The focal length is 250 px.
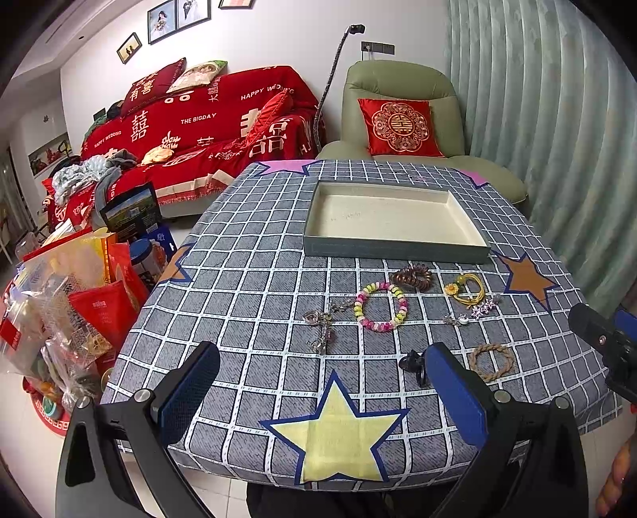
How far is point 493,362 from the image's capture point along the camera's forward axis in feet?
0.712

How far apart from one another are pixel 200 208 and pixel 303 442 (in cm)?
137.6

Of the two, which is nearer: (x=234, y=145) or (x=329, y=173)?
(x=329, y=173)

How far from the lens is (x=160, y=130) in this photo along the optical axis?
1.406m

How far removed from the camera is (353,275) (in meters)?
0.327

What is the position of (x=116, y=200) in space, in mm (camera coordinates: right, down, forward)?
(-579, -204, 493)

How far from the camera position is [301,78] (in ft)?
4.521

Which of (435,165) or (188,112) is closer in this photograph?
(435,165)

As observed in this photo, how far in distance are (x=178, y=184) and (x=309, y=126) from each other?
0.785 metres

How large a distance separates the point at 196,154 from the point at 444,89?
5.187 ft

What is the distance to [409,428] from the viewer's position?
17.9 cm

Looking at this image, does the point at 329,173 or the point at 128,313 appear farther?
the point at 329,173

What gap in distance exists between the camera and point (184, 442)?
0.163 meters

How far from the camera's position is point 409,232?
1.292 ft

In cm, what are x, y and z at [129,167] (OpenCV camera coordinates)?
(-144.0, -78.8, 129.5)

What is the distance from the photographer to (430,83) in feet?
3.534

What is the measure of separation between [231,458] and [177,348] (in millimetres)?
143

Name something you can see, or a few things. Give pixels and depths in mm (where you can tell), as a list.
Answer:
- pink-and-yellow bead bracelet [381, 305]
- red-covered sofa [207, 128]: 1421 mm
- empty shallow grey box [315, 247]: 344 mm
- brown coil hair tie [411, 276]
- star clip [484, 308]: 270 mm
- green armchair [398, 112]: 1064 mm
